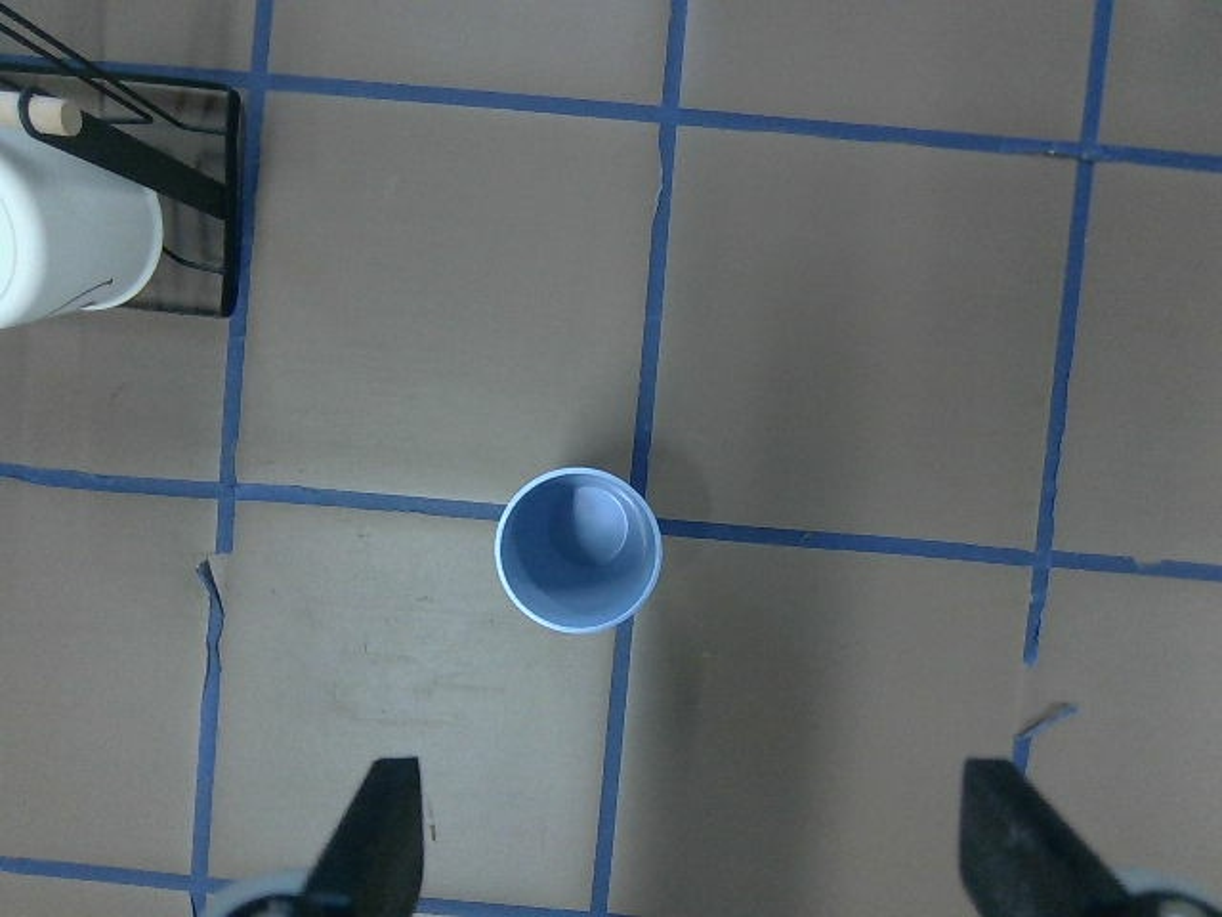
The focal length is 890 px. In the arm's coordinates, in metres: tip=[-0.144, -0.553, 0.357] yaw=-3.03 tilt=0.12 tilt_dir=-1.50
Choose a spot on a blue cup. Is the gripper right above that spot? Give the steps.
Blue cup: pixel (579, 539)
Where the gripper would land: (644, 585)
Offset right in the picture ≈ -0.035 m
Offset up in the picture ≈ 0.016 m
Picture right, in the arm's axes = (cos(yaw), sin(yaw)) = (cos(-3.03), sin(-3.03)) = (-0.994, -0.111)
Picture up, in the arm's axes = (-sin(yaw), cos(yaw)) = (0.111, -0.994)
Move = offset right * picture right + offset up * picture up = -0.035 * (-0.994, -0.111) + 0.016 * (0.111, -0.994) = (0.037, -0.012) m
Target = tip + move = (-0.144, -0.553) + (0.037, -0.012) = (-0.107, -0.565) m
Distance to move = sqrt(0.037^2 + (-0.012)^2) = 0.039 m
Lined up (within 0.02 m)? 0.039 >= 0.02, so no
